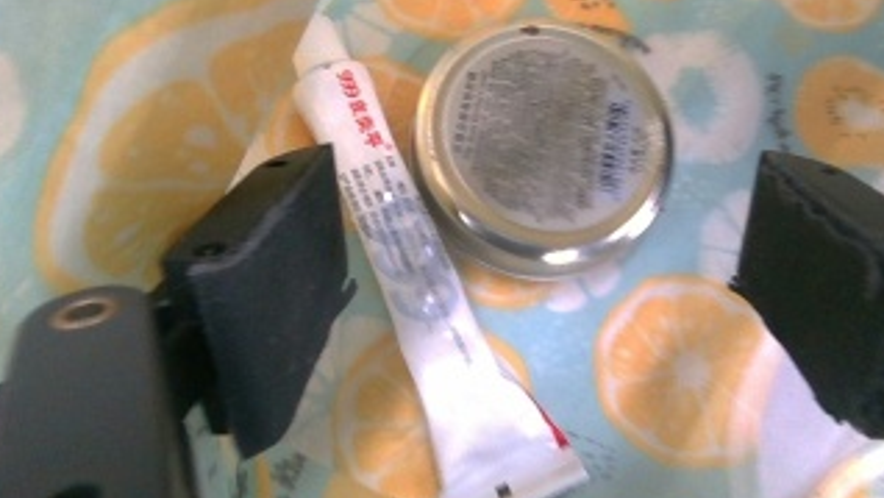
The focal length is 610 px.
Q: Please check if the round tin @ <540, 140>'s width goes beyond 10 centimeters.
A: No.
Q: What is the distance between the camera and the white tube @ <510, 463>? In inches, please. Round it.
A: 6 inches, roughly.
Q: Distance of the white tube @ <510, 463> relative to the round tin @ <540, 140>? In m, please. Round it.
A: roughly 0.08 meters
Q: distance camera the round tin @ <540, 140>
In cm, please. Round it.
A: 15 centimeters or so.
